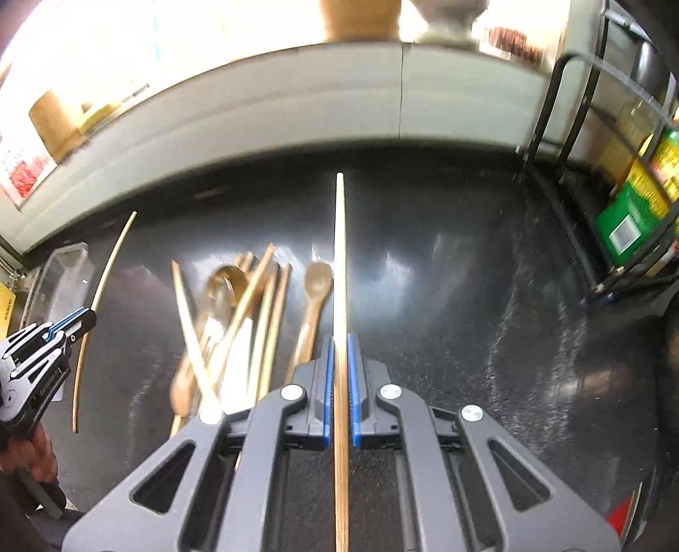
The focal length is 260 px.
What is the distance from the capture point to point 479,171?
307 millimetres

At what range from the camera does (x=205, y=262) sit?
0.264 m

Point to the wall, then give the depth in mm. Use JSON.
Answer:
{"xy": [297, 105], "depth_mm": 248}

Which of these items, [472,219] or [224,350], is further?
[472,219]

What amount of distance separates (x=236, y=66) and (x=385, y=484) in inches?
16.24

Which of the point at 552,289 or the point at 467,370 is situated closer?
the point at 467,370

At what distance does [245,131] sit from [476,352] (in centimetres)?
34.6

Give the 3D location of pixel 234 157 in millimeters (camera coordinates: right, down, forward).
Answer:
(-142, -161, 299)

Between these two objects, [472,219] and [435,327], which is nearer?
[435,327]

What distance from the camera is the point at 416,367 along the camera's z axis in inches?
7.67

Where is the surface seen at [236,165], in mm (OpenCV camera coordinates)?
(-137, -148, 298)

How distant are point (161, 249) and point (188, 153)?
0.135 metres

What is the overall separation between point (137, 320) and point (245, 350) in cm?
16.1

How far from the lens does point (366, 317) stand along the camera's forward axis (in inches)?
8.67

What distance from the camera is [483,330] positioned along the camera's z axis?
20.4cm

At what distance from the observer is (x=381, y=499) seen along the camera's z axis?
0.143 metres

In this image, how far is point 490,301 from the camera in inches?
8.50

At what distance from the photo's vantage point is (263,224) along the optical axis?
28.3 centimetres
